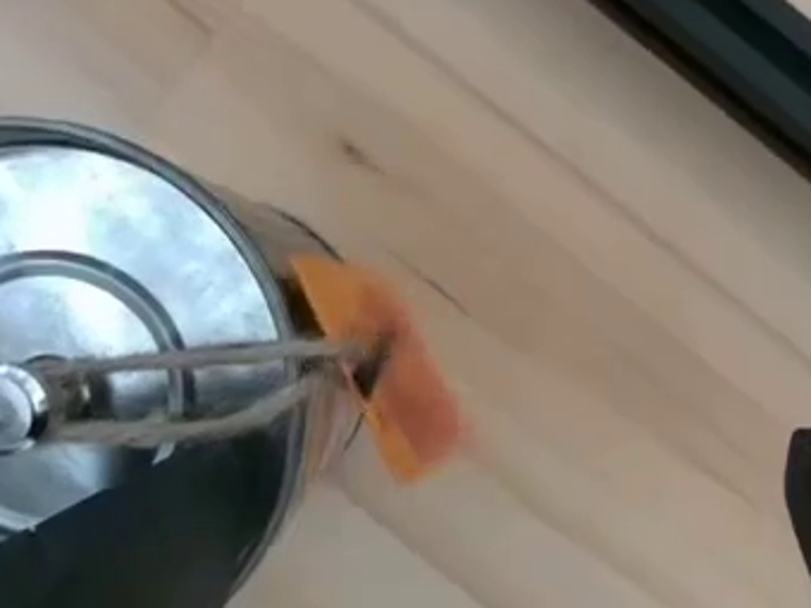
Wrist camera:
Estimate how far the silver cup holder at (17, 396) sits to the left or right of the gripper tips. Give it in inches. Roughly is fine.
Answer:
Left 3 inches
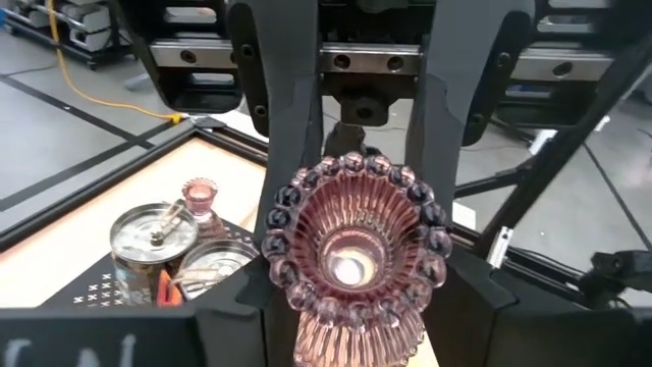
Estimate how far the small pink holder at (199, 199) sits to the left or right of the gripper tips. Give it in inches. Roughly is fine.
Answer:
Left 6 inches
